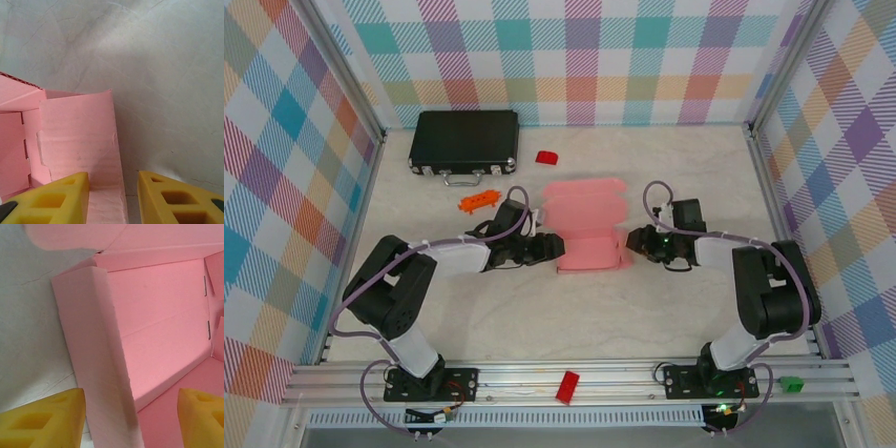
Teleop check — nudging the hand 4.7 cm forward, would it still be short of the paper box at (165, 325)? Return JSON.
Answer: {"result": true}
Please say whether the paper box at (165, 325) lies to the right of the robot's hand. Return JSON.
Answer: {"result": true}
